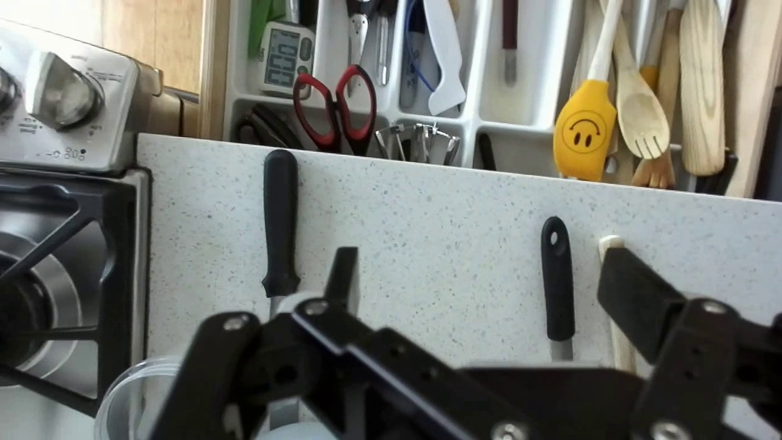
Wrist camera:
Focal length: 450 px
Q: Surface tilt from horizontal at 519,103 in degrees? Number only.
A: 3
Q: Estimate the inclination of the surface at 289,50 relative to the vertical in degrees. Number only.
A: 87
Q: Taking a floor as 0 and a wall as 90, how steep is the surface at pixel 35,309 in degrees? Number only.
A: 79
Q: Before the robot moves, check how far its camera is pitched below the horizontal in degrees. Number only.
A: 82
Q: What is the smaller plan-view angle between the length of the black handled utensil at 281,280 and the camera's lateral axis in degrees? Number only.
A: 89
